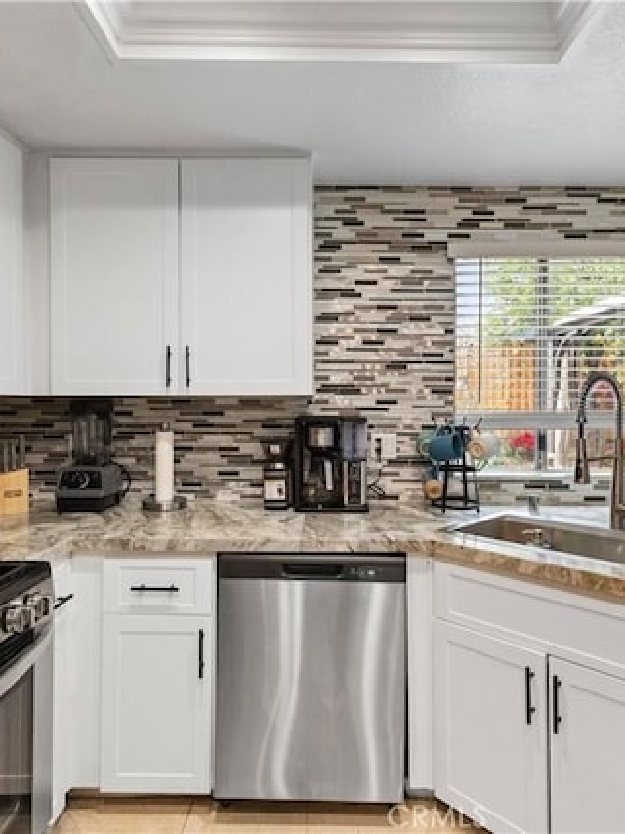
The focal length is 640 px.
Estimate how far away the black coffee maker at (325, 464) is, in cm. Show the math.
Edges: (328, 415), (328, 510)
True size ≈ 35.2 cm
Size in the image = 510 - 415 = 95 px
Distance from the camera = focal length × true size / size in the image = 640 × 35.2 / 95 = 237.1 cm
